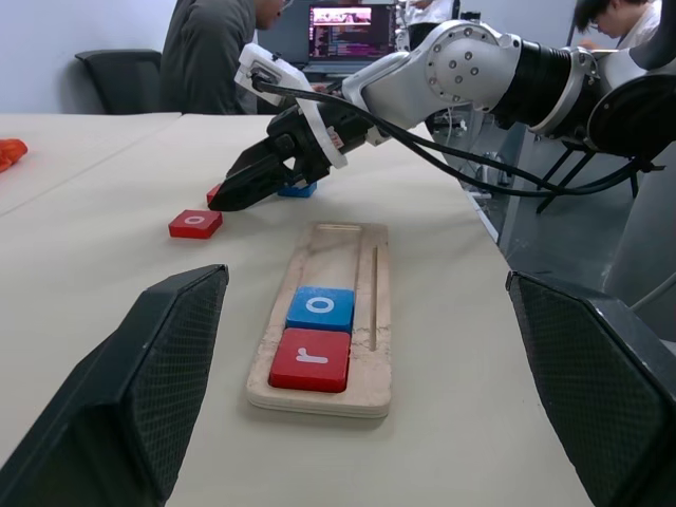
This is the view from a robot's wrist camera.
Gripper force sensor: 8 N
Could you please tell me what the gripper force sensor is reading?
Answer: 8 N
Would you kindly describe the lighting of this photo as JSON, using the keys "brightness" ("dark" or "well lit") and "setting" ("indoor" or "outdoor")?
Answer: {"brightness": "well lit", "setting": "indoor"}
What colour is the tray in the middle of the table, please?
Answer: The tray is a light wooden beige.
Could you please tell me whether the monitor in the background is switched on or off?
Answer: Switched on
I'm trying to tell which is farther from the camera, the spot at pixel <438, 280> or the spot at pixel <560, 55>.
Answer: The spot at pixel <560, 55>
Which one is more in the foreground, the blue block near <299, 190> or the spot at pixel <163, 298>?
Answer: The spot at pixel <163, 298>
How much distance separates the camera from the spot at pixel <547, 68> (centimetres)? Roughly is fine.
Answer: About 28 cm
